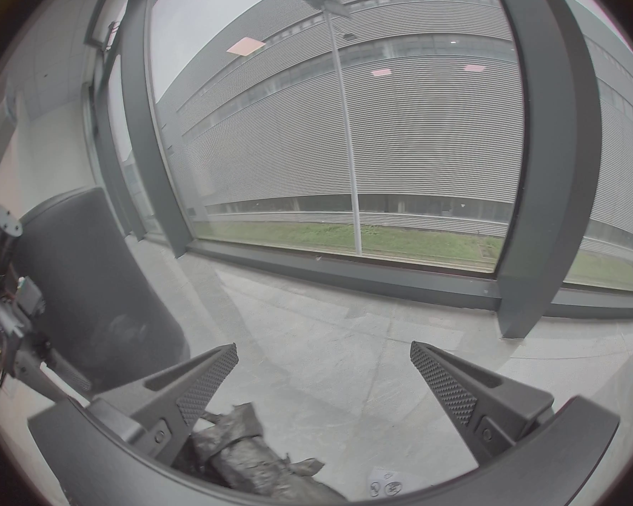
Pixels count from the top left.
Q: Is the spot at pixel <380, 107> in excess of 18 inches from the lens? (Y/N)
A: N
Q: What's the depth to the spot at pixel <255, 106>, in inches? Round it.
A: 16 inches
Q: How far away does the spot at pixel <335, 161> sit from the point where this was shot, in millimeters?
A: 399 millimeters
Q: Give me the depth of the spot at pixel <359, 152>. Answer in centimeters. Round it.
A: 36 centimeters
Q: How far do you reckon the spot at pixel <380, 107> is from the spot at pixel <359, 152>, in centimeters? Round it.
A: 10 centimeters
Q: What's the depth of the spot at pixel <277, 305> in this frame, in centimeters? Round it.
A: 44 centimeters
